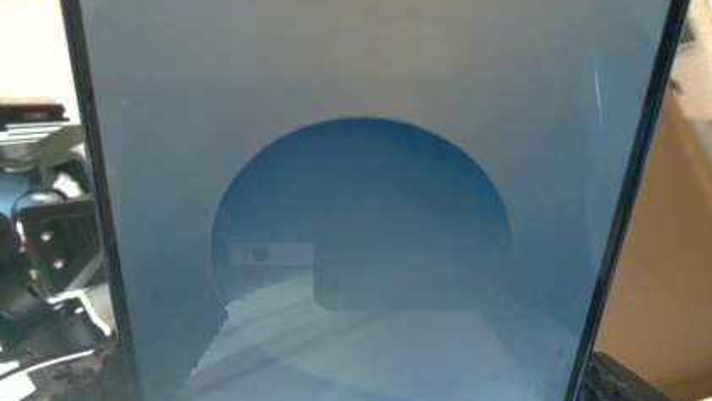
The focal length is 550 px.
the spot at pixel (16, 291)/the spot at pixel (323, 151) farther from lens = the spot at pixel (16, 291)
the spot at pixel (166, 26)/the spot at pixel (61, 278) farther from lens = the spot at pixel (61, 278)
the spot at pixel (166, 303) depth = 8.3 cm
